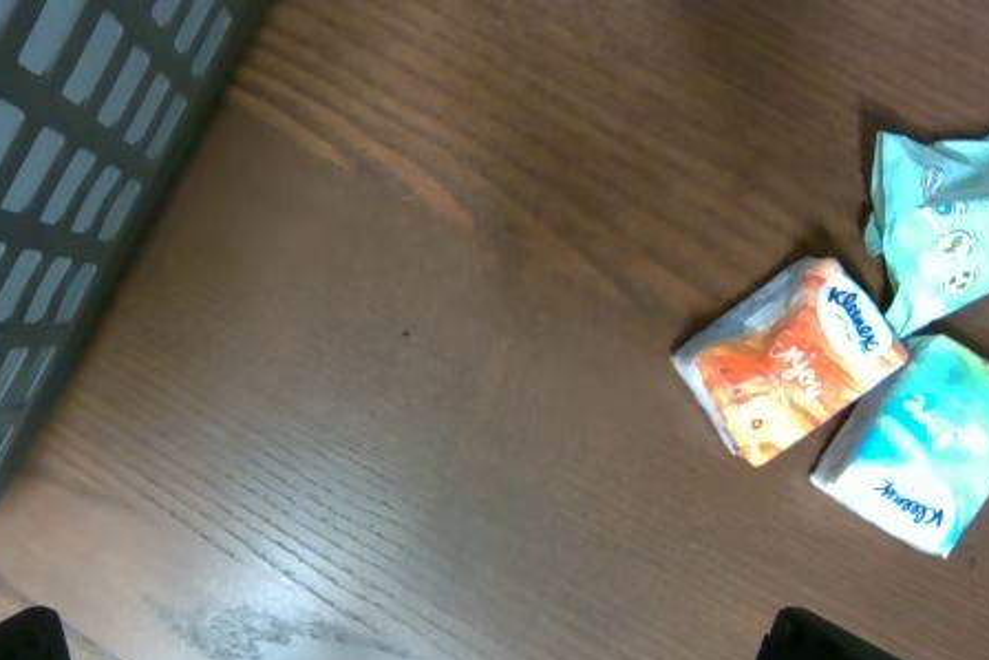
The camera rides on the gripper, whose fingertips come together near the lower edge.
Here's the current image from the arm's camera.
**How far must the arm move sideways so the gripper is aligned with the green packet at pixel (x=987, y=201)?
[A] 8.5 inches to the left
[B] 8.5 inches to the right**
[B] 8.5 inches to the right

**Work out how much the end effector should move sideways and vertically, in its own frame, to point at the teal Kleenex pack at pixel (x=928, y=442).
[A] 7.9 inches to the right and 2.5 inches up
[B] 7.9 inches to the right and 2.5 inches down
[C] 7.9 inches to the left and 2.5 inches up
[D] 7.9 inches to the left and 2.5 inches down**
[B] 7.9 inches to the right and 2.5 inches down

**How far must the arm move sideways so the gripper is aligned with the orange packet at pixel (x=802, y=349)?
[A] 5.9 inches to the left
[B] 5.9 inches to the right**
[B] 5.9 inches to the right

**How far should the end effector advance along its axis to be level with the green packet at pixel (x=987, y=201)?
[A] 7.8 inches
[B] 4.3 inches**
[A] 7.8 inches

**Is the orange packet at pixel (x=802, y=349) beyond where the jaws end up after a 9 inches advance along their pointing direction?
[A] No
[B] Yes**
[A] No

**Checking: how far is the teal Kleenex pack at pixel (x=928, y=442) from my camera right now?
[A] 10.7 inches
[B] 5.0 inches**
[A] 10.7 inches

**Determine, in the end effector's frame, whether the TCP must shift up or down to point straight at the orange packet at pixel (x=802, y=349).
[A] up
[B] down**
[B] down

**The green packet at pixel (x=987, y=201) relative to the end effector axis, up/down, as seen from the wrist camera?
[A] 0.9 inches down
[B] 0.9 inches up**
[B] 0.9 inches up

